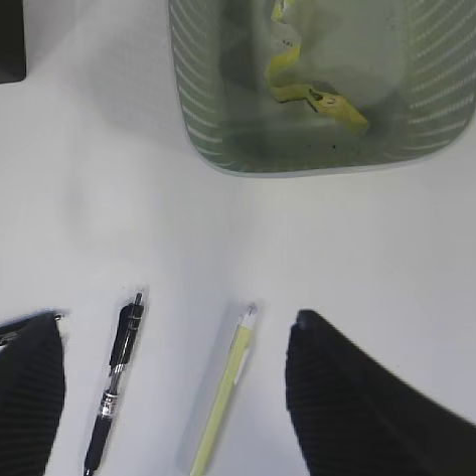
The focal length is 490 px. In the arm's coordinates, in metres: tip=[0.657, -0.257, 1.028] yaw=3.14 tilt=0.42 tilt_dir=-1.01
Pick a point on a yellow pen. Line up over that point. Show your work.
Yellow pen: at (240, 347)
Spot straight below the gripper: (242, 234)
Offset right in the image ~ 0.000 m
Offset up in the image ~ -0.075 m
Image right, in the arm's axes = (cos(yaw), sin(yaw)) = (cos(3.14), sin(3.14)) = (-1.000, 0.002)
Image up, in the arm's axes = (-sin(yaw), cos(yaw)) = (-0.002, -1.000)
Move = offset right * image right + offset up * image up = 0.000 * (-1.000, 0.002) + (-0.075) * (-0.002, -1.000) = (0.000, 0.075) m
Target = tip + move = (0.657, -0.257) + (0.000, 0.075) = (0.657, -0.182) m
Distance to move = sqrt(0.000**2 + 0.075**2) = 0.075 m
Already lined up (within 0.02 m)? 0.075 >= 0.02, so no
